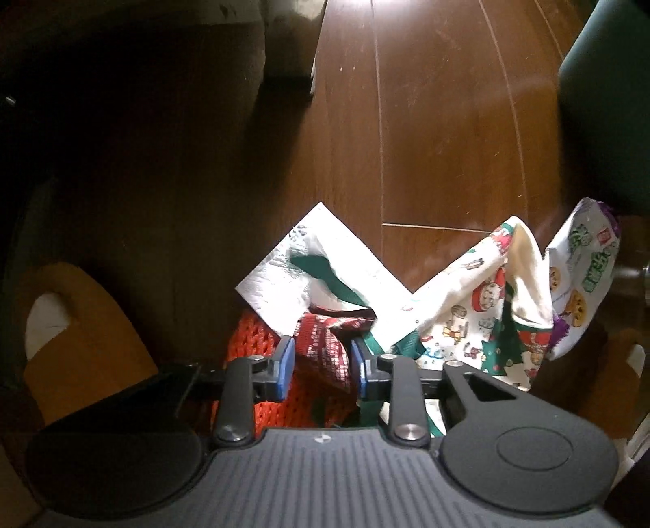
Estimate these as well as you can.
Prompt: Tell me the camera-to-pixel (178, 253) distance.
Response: About 20.1 cm

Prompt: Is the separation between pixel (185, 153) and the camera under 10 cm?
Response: No

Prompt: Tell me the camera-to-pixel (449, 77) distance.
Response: About 21.7 cm

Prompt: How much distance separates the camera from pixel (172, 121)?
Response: About 19.4 cm

